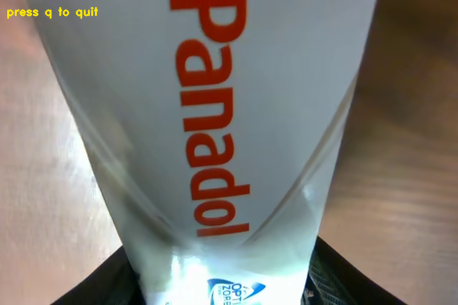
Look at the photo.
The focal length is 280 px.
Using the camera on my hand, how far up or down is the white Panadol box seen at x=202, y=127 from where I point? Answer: Up 5.2 cm
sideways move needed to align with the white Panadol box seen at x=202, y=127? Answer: Left 0.3 cm
